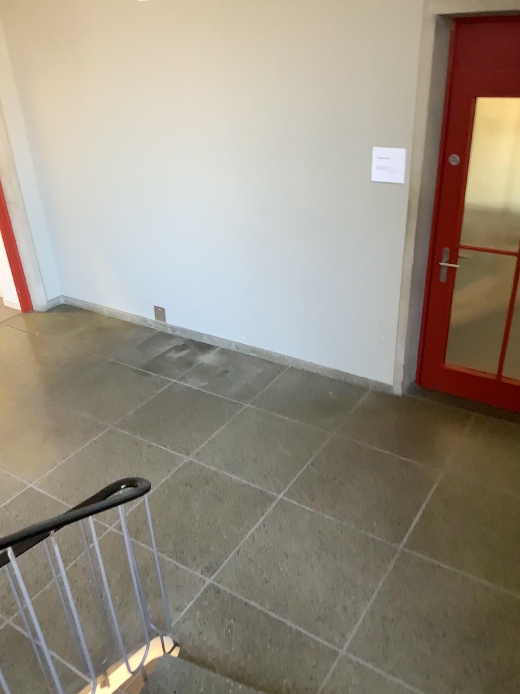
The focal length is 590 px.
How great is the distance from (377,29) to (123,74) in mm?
2030

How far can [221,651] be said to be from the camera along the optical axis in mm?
2609

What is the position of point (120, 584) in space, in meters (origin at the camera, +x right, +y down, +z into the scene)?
(-0.67, 1.14, 2.85)

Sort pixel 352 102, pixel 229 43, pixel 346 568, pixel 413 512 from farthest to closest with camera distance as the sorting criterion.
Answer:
pixel 229 43 > pixel 352 102 > pixel 413 512 > pixel 346 568

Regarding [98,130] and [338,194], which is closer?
[338,194]

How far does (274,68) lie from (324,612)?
125 inches

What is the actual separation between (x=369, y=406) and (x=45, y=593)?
236 cm

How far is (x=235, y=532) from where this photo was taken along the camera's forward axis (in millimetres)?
3200

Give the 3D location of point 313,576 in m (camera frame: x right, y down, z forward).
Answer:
(0.26, 1.13, 2.93)

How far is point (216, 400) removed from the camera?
4333 mm

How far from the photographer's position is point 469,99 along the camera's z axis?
3.35m

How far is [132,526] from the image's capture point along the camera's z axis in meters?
3.17

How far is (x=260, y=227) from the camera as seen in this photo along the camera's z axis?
4346 millimetres

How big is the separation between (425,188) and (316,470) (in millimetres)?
1863

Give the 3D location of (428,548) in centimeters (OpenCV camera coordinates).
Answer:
(86, 103, 304)

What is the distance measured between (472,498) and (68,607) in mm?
2301

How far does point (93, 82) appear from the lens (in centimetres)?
465

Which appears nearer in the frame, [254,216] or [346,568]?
[346,568]

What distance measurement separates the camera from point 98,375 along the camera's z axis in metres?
4.71

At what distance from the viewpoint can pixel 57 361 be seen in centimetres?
494

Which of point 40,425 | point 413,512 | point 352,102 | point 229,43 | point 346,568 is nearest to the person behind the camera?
point 346,568

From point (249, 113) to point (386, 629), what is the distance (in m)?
3.19

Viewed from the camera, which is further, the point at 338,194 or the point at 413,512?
the point at 338,194
